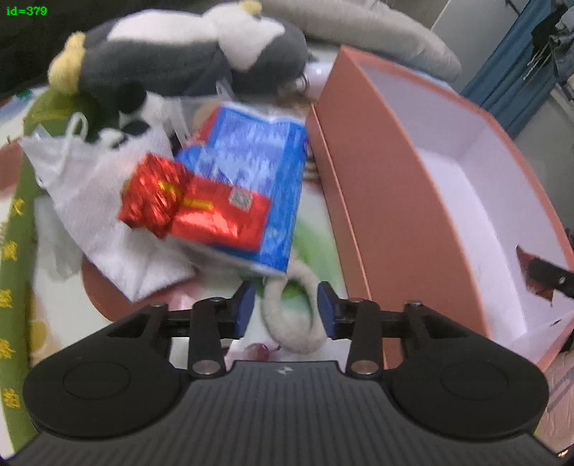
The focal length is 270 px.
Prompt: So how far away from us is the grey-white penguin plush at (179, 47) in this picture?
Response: 8.3 inches

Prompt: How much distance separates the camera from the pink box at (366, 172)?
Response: 8.2 inches

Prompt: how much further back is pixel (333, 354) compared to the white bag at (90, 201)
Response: 1.9 inches

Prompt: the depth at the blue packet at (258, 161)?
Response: 8.0 inches

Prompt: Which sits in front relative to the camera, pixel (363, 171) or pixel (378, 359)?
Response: pixel (378, 359)

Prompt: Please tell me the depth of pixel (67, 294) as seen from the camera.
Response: 6.0 inches

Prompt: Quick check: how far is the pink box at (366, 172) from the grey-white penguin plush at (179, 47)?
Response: 8.6 inches

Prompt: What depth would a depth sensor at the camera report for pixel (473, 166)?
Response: 15.3 inches

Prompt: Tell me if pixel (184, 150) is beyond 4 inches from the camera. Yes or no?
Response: yes

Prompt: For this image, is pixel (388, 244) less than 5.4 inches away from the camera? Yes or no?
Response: no

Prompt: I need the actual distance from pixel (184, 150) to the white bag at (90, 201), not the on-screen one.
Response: 3.3 inches

